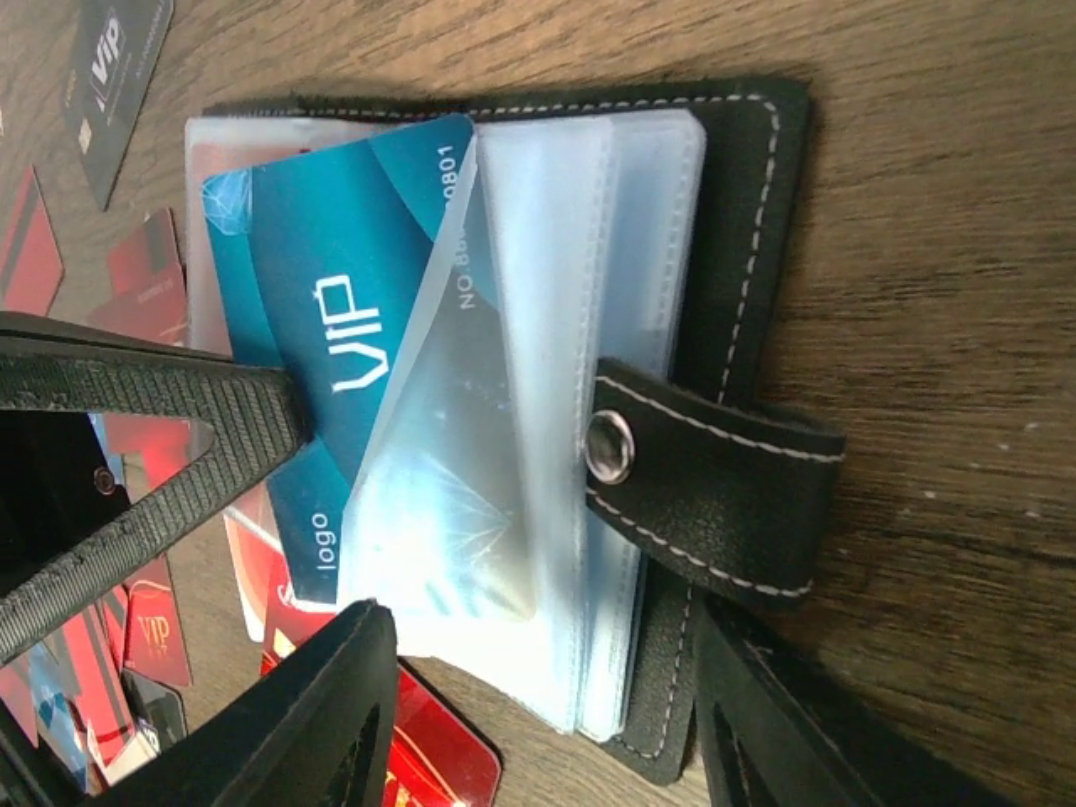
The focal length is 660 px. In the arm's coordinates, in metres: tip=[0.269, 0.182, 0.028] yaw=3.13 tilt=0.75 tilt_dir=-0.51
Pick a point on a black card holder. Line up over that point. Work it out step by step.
Black card holder: pixel (748, 253)
Spot straight below the gripper: (569, 626)
Offset right in the picture ≈ 0.022 m
Offset up in the picture ≈ 0.054 m
Picture right, in the arm's axes = (cos(yaw), sin(yaw)) = (cos(3.13), sin(3.13)) = (-1.000, 0.012)
Picture up, in the arm's axes = (-sin(yaw), cos(yaw)) = (-0.012, -1.000)
Move = offset right × picture right + offset up × picture up = 0.022 × (-1.000, 0.012) + 0.054 × (-0.012, -1.000) = (-0.023, -0.054) m
New position = tip + move = (0.269, 0.182) + (-0.023, -0.054) = (0.246, 0.128) m
Length of the move = √((-0.023)² + (-0.054)²) = 0.059 m
Lined up already (within 0.02 m)? 0.059 ≥ 0.02, so no
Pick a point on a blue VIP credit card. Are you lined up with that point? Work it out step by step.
Blue VIP credit card: pixel (338, 321)
Spot straight below the gripper: (569, 626)
Offset right in the picture ≈ -0.046 m
Offset up in the picture ≈ 0.045 m
Picture right, in the arm's axes = (cos(yaw), sin(yaw)) = (cos(3.13), sin(3.13)) = (-1.000, 0.012)
Picture up, in the arm's axes = (-sin(yaw), cos(yaw)) = (-0.012, -1.000)
Move = offset right × picture right + offset up × picture up = -0.046 × (-1.000, 0.012) + 0.045 × (-0.012, -1.000) = (0.045, -0.046) m
New position = tip + move = (0.269, 0.182) + (0.045, -0.046) = (0.314, 0.136) m
Length of the move = √(0.045² + (-0.046)²) = 0.064 m
Lined up (within 0.02 m)? 0.064 ≥ 0.02, so no
